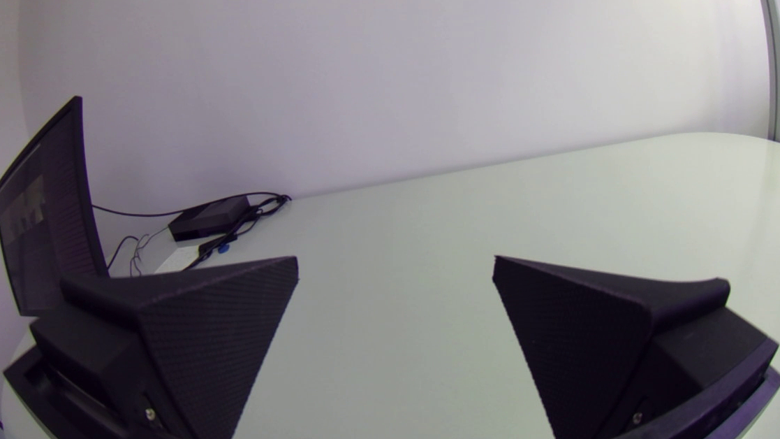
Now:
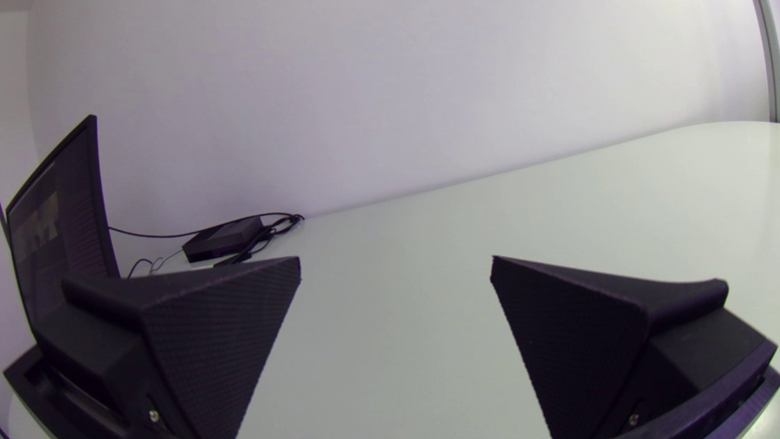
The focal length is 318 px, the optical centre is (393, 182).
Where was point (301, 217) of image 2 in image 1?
[288, 198]
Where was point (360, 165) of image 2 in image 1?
[350, 147]
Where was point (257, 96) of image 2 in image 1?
[246, 73]
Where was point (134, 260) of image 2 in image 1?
[120, 238]
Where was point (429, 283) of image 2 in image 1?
[418, 278]
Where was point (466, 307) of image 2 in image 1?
[455, 307]
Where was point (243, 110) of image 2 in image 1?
[231, 87]
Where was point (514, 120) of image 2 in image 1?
[510, 109]
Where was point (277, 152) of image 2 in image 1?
[265, 130]
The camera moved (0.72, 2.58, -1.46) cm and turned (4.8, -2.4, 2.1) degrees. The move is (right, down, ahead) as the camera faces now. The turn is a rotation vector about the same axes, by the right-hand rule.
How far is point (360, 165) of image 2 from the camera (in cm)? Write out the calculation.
Same point in image 1: (350, 147)
Lens distortion: small
With the camera's turn undone = (350, 147) rotated by (-4.8, 2.4, -2.1) degrees = (363, 175)
Parallax in y = 175 - 165 = 10 px
Pixels from centre = 175 - 182 = -7 px
Depth = (focal length * move down - pixels from centre * move ahead) / parallax = (318 * 2.58 - (-7) * (-1.46)) / 10 = (820.44 - 10.22) / 10 = 810.22 / 10 = 81.0 cm
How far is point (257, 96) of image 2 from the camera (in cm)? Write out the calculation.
Same point in image 1: (246, 73)
Lens distortion: too large to triangulate
Depth by eye: about 79.4 cm
